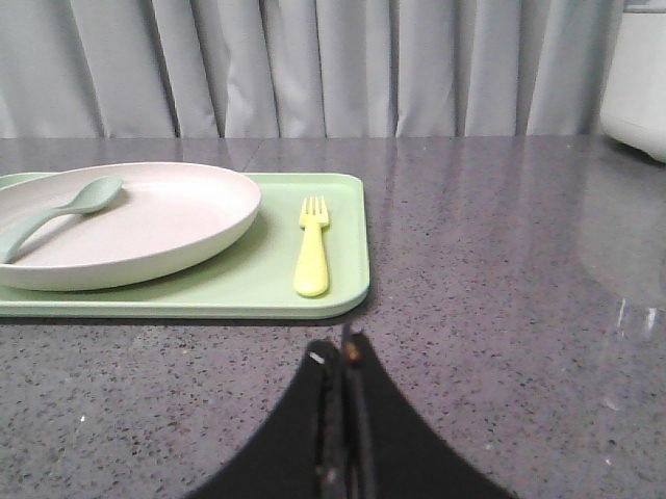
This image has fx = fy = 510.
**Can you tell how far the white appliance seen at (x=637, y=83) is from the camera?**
About 56.7 centimetres

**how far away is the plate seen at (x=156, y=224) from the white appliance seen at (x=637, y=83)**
About 52.6 centimetres

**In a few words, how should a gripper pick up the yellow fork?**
Grip it across its handle

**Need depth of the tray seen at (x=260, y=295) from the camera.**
About 32.5 centimetres

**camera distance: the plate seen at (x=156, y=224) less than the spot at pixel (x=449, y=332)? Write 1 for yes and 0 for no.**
0

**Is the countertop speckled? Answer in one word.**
Yes

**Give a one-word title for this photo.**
Tableware

